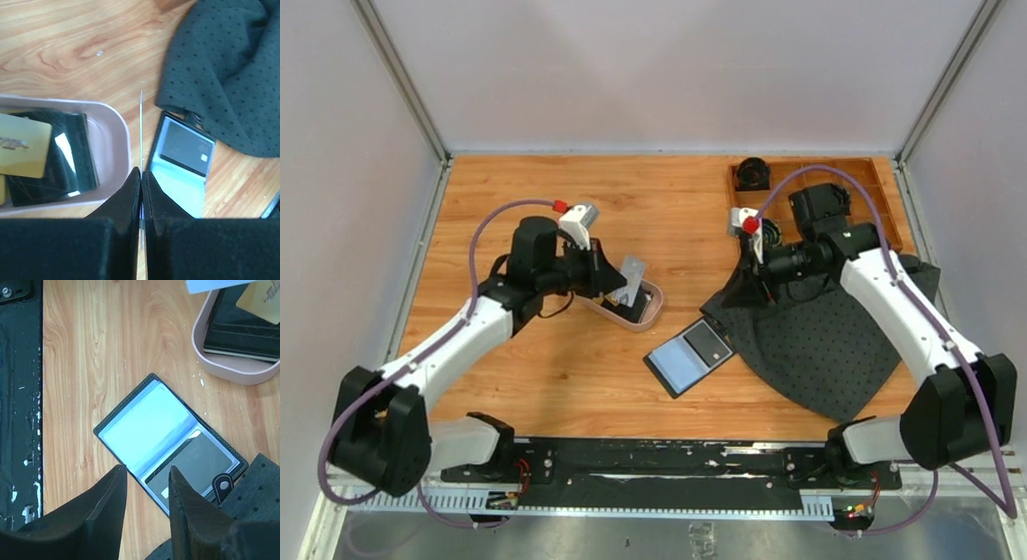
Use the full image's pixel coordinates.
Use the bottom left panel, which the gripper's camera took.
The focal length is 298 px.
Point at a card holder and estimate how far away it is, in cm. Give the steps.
Location: (164, 432)
Opposite edges: (139, 484), (203, 420)
Size in pixels = √((203 - 139)² + (484 - 420)²) = 91 px
Actual size ≈ 10.2 cm
Depth = focal length · actual size / size in pixels = 298 · 10.2 / 91 = 33.4 cm
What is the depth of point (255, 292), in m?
0.338
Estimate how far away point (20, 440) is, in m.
0.392
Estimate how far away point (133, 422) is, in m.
0.351
